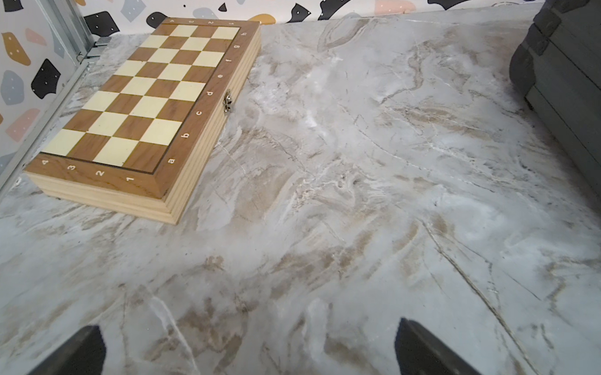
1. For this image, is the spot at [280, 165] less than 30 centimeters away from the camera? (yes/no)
yes
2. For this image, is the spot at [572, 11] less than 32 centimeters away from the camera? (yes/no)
yes
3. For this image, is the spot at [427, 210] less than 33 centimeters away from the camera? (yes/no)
yes
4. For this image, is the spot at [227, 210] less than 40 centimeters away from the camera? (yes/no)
yes
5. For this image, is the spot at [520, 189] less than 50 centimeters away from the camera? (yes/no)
yes
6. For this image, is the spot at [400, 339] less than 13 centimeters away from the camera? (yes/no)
yes
